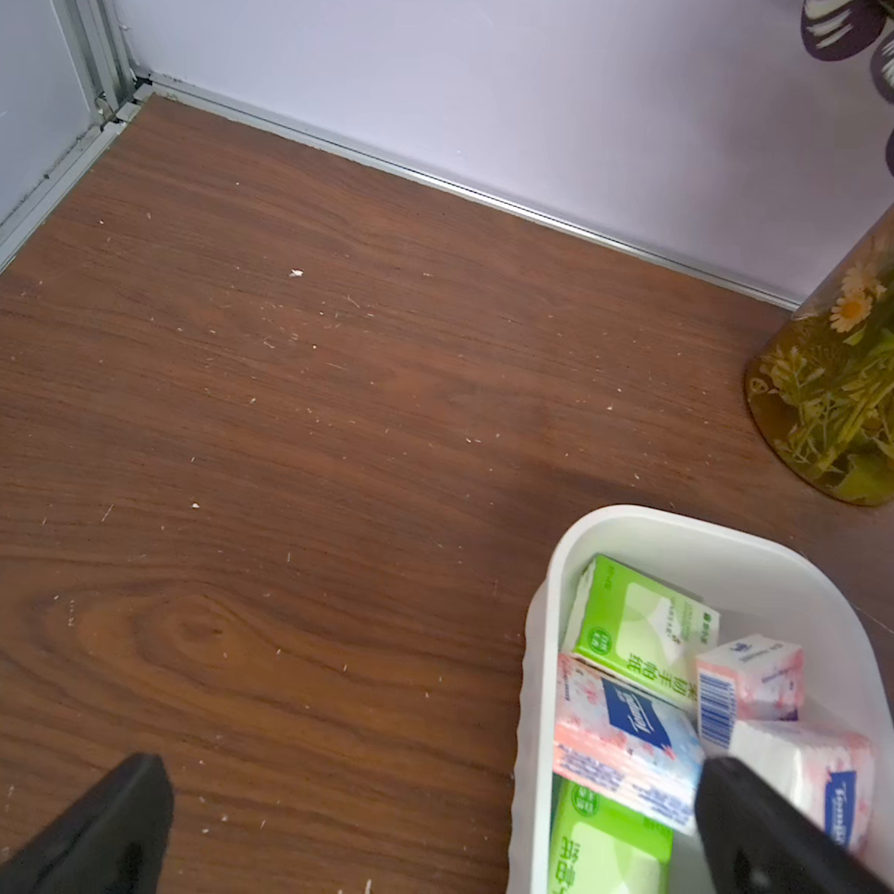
> How far is the green packet near (639,628) from where the picture was taken (mm)?
263 millimeters
> With 70 millimeters more along my pointing direction, would I still be short of the white storage box near (772,596)?
yep
> gripper to the white storage box near (772,596): go left or go right?
right
